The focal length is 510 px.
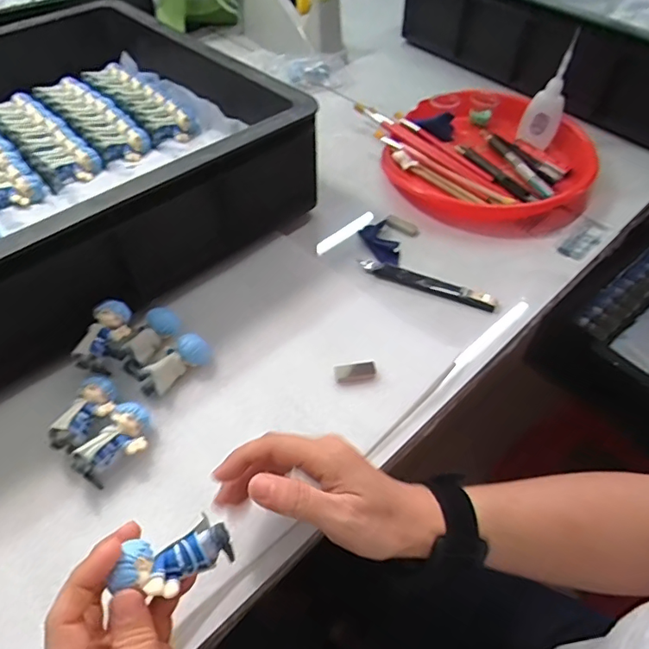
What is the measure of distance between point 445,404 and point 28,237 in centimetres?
34.5

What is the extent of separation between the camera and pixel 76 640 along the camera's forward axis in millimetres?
234

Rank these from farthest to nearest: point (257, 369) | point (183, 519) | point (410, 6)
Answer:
point (410, 6), point (257, 369), point (183, 519)

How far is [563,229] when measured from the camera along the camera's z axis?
55.0 centimetres

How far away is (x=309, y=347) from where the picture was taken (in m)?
0.455

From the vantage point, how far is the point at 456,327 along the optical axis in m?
0.472

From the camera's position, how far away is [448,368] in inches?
17.15

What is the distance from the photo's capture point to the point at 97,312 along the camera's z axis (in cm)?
42.6

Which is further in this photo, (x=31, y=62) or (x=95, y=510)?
(x=31, y=62)

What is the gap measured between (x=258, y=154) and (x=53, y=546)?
0.355m

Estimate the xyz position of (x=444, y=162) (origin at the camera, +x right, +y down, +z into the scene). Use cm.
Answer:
(14.5, -19.5, 61.2)

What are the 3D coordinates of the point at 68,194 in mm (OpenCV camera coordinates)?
(-271, -138, 538)

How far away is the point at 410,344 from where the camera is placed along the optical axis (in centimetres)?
45.6

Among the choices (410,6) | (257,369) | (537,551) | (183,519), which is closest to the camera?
(537,551)

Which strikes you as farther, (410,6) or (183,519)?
(410,6)

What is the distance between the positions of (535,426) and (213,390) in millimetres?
519

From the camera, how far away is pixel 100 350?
1.374 ft

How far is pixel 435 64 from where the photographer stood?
32.88 inches

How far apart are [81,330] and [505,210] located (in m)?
0.432

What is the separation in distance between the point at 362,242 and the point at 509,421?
40.3cm

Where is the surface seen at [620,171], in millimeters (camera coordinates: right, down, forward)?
(393, -204, 675)

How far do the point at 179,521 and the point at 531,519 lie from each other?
233mm

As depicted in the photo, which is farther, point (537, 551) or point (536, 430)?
point (536, 430)
